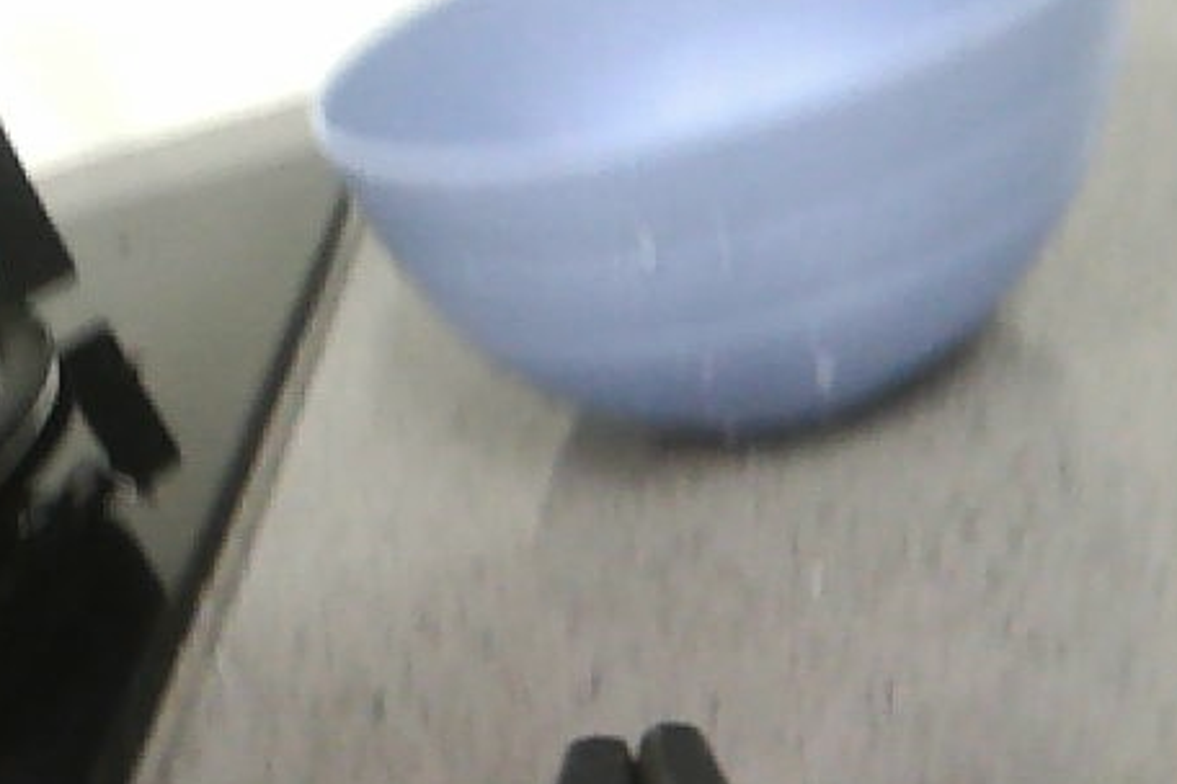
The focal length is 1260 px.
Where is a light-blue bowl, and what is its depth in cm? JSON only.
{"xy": [729, 158], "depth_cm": 16.4}
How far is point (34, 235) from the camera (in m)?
0.365
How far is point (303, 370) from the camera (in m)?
0.325
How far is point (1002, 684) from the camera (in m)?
0.178
